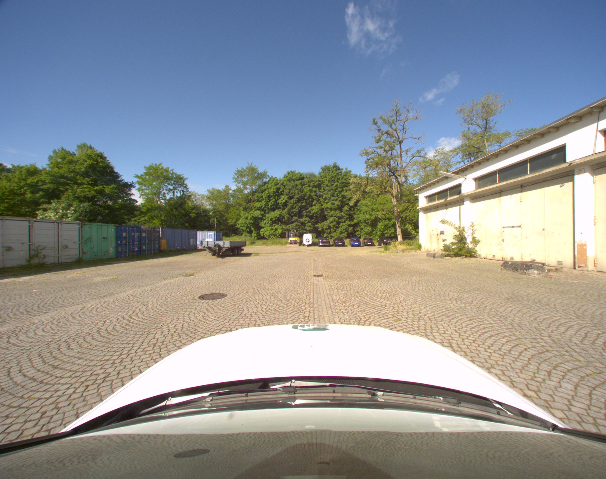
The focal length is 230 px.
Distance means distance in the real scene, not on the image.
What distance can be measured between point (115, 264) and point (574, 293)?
805 inches

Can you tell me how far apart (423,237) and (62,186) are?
45.3 metres

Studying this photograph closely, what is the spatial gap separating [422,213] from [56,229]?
25.5 metres

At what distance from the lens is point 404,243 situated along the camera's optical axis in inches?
928

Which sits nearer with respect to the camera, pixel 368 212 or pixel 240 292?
pixel 240 292

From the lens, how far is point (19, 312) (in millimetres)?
5141

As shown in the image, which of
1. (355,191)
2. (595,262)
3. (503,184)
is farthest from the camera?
(355,191)

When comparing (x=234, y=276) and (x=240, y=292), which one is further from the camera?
(x=234, y=276)

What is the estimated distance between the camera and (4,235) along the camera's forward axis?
10644mm

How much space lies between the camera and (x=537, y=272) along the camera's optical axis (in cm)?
759

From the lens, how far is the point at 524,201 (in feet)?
34.6

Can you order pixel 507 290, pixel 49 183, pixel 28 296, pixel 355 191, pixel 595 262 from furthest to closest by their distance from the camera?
pixel 49 183
pixel 355 191
pixel 595 262
pixel 28 296
pixel 507 290

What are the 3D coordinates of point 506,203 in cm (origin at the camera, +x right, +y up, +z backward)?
(1011, 172, -1150)

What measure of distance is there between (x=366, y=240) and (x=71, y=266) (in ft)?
112

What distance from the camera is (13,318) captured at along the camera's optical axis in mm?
4733

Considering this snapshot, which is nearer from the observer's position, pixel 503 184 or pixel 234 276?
pixel 234 276

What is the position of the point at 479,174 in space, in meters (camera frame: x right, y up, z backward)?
(9.98, 3.66, -13.15)

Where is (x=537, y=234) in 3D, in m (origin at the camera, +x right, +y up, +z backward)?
(10.07, 0.18, -9.93)

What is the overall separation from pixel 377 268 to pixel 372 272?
1.29 metres

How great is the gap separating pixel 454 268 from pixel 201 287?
33.6ft

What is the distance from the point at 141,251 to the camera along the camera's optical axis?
1920 centimetres

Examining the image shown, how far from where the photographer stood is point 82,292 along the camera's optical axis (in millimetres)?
7026

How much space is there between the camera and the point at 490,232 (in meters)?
12.5
